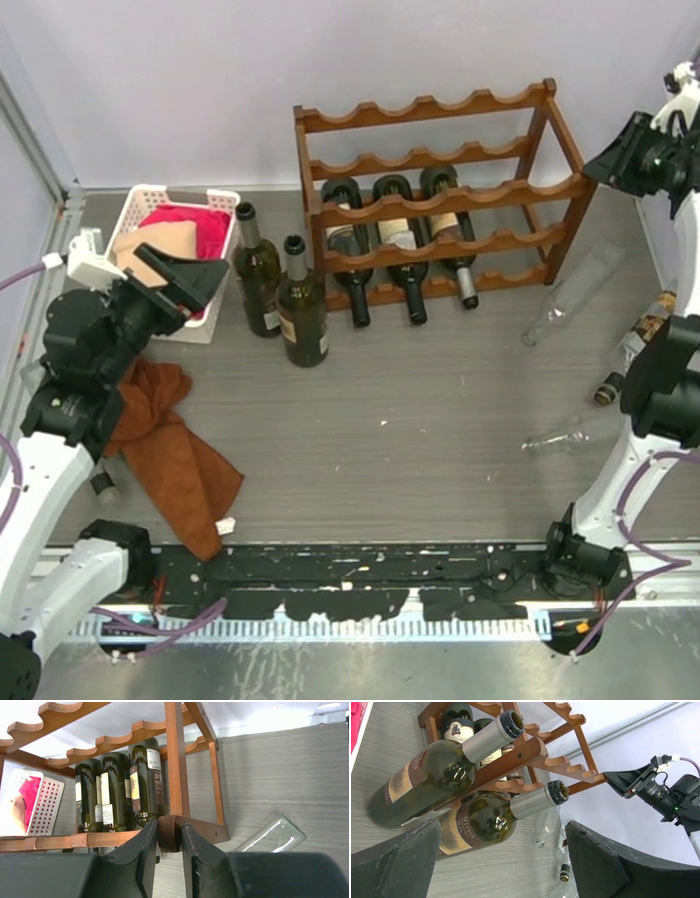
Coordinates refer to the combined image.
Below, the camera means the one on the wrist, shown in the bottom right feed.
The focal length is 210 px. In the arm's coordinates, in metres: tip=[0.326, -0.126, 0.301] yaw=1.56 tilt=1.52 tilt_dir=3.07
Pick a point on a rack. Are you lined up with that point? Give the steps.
Rack: pixel (529, 752)
Where the gripper would land, going straight down: (355, 887)
Gap right in the image ≈ 0.078 m
Gap up in the image ≈ 0.153 m
Image right, in the arm's axes = (cos(yaw), sin(yaw)) = (cos(1.56), sin(1.56)) = (0.011, 1.000)
Image up, in the arm's axes = (-sin(yaw), cos(yaw)) = (-1.000, 0.011)
Move = gap right · image right + gap up · image up = 0.078 · (0.011, 1.000) + 0.153 · (-1.000, 0.011) = (-0.152, 0.080) m
New position = tip + move = (0.326, -0.126) + (-0.152, 0.080) = (0.174, -0.046) m
Length of the move = √((-0.152)² + 0.080²) = 0.172 m
Lined up (within 0.02 m)? 0.172 ≥ 0.02, so no
